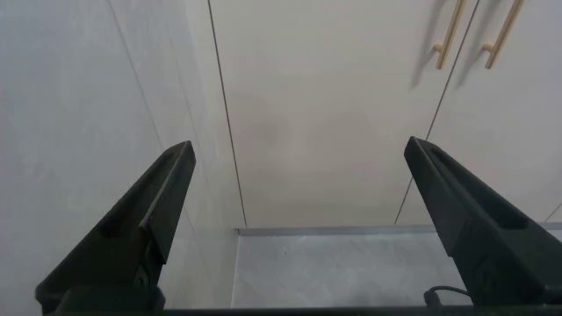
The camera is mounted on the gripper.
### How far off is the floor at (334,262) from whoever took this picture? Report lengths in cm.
The range from the camera to the floor at (334,262) is 80.3 centimeters.

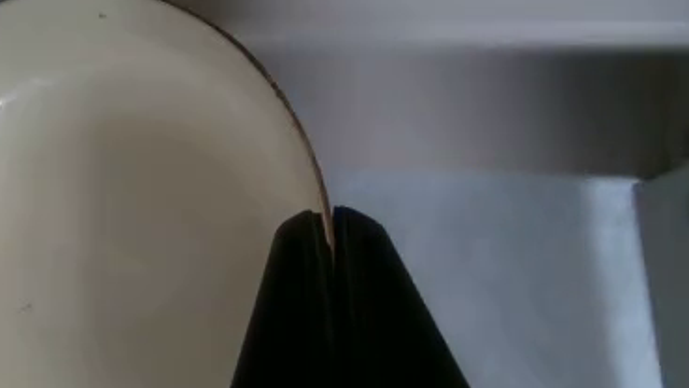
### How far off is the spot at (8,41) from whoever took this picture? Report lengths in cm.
The range from the camera to the spot at (8,41) is 15.5 centimeters.

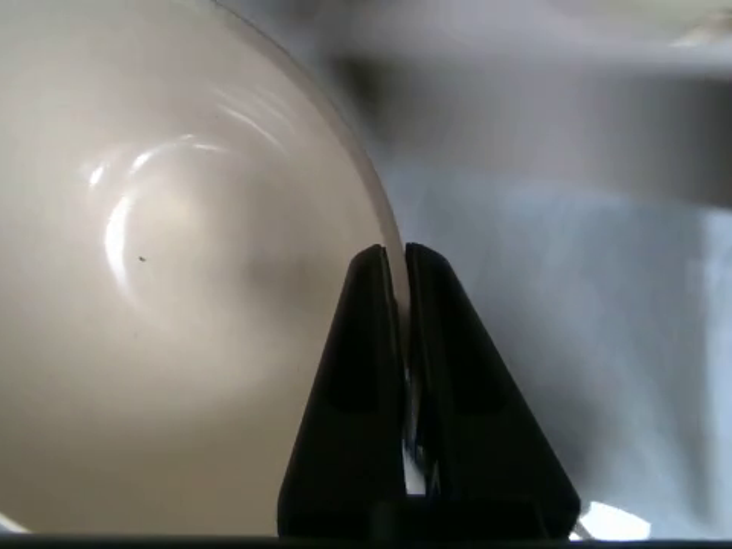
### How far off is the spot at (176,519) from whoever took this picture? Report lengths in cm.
The range from the camera to the spot at (176,519) is 15.6 centimeters.

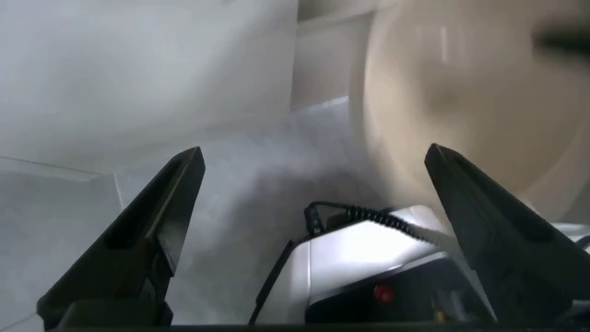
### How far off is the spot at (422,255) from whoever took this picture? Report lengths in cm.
The range from the camera to the spot at (422,255) is 49.3 centimeters.

